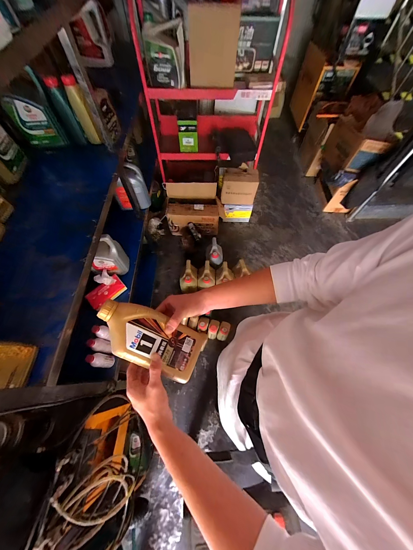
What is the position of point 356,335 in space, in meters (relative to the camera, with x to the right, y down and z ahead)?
(0.165, 0.067, 0.221)

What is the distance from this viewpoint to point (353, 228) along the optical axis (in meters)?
1.916

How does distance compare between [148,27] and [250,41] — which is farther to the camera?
[250,41]

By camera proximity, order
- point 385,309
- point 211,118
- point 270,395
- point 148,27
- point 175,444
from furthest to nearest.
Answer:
point 211,118, point 148,27, point 175,444, point 270,395, point 385,309

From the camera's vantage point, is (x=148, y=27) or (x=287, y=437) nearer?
(x=287, y=437)

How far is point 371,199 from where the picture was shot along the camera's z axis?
1.803m

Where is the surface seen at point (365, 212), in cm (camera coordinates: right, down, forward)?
(151.4, -59.7, 190.9)

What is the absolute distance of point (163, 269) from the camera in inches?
66.40

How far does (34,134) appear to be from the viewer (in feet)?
2.886

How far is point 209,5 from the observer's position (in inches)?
42.70

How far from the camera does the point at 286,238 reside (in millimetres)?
1879

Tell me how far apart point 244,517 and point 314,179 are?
8.533ft

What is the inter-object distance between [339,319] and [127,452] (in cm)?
134.9

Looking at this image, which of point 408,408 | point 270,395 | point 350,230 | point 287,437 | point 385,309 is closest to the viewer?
point 408,408

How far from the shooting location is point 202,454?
339 mm

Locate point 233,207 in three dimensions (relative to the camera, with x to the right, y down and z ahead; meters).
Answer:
(0.238, -0.602, 1.786)

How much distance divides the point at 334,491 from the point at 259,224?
1923 millimetres

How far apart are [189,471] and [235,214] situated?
1.790 metres

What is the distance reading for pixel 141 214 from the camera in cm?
129.6

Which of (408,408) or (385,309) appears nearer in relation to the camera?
(408,408)

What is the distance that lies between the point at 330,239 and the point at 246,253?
0.860 m

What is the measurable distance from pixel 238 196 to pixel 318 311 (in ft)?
4.791

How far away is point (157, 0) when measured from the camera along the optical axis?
3.823 ft
